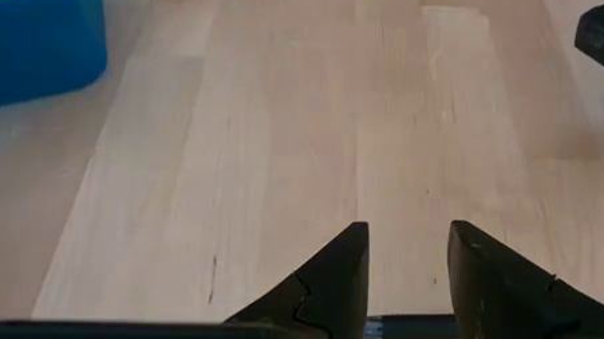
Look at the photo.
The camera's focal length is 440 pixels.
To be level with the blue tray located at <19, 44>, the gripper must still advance 4.9 in.
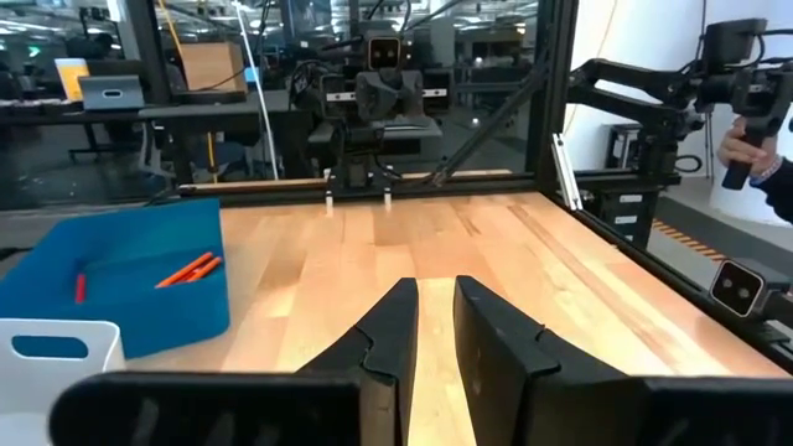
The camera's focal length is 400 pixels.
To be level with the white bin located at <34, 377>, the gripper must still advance 6.0 in.
